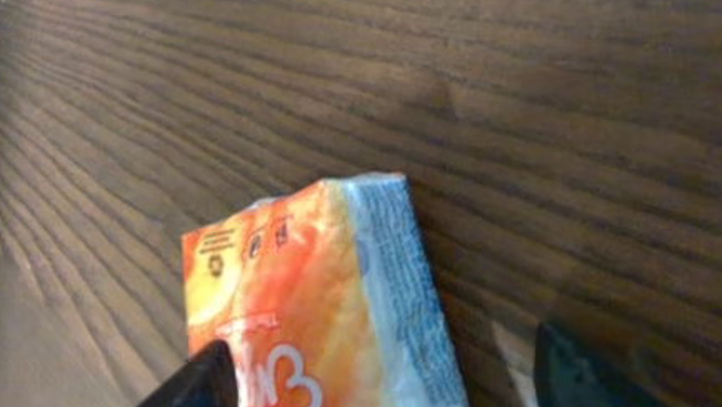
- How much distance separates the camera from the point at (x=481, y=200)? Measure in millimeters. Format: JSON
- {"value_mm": 107}
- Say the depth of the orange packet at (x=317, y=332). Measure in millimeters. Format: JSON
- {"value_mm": 93}
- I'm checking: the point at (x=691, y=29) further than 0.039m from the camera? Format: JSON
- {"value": true}
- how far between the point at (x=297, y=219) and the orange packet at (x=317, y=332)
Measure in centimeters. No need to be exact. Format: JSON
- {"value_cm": 2}
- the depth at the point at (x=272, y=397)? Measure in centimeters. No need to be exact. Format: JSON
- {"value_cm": 10}
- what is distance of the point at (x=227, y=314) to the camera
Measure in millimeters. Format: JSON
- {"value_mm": 106}
